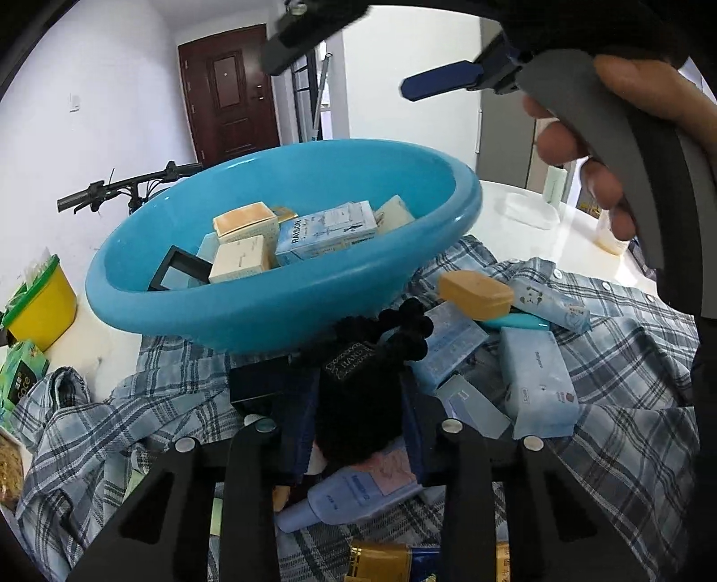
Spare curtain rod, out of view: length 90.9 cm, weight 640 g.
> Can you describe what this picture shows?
A gripper hovers over a plaid cloth scattered with small packages, a purple bottle and a dark fuzzy item, next to a blue basin holding several small boxes, with a hand holding another device at the upper right.
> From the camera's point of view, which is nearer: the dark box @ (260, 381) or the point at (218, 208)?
The dark box @ (260, 381)
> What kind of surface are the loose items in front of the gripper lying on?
They are lying on a rumpled plaid cloth spread over a white table.
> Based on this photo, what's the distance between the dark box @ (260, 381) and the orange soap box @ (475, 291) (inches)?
6.4 inches
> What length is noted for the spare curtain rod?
90.9 cm
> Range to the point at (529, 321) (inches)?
7.1 inches
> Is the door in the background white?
No, it's dark reddish-brown.
